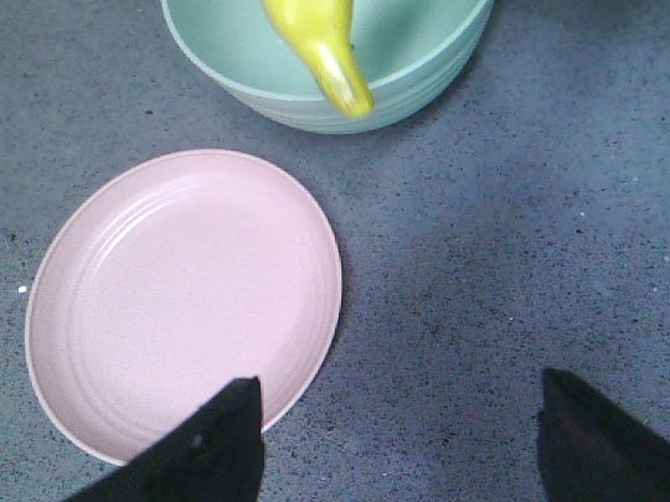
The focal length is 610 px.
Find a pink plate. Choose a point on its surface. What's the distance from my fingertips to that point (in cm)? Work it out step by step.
Where the fingertips would meet: pixel (394, 446), depth ~ 11.6 cm
Pink plate: pixel (190, 279), depth ~ 39.0 cm
Ahead = object depth - fingertip depth = 39.0 - 11.6 = 27.4 cm
Right of the fingertips ~ -13.1 cm
Down from the fingertips ~ -2.9 cm
Distance = sqrt(ahead**2 + right**2 + down**2) = sqrt(27.4**2 + (-13.1)**2 + (-2.9)**2) = 30.5 cm
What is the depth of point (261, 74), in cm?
39.5
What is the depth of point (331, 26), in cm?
24.5
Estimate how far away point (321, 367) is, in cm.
36.5
